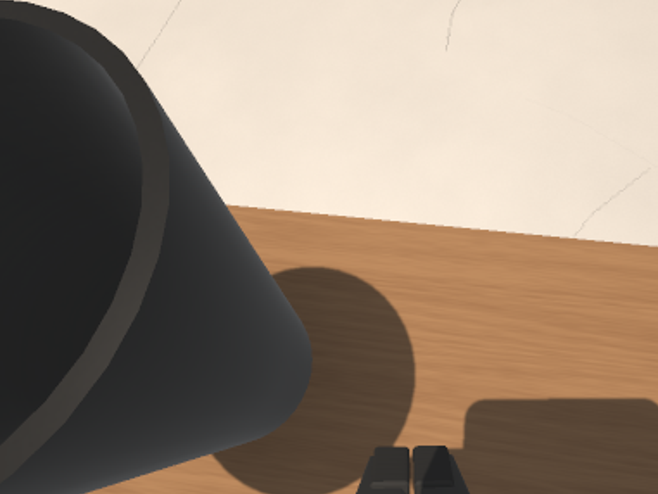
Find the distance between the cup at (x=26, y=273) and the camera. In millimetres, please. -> 117 millimetres
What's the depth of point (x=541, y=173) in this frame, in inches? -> 6.7 inches
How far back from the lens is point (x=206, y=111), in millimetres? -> 206 millimetres
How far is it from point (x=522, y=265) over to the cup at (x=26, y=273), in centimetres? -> 13.2 centimetres
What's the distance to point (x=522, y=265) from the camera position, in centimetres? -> 16.1 centimetres
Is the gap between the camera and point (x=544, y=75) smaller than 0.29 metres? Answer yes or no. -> yes
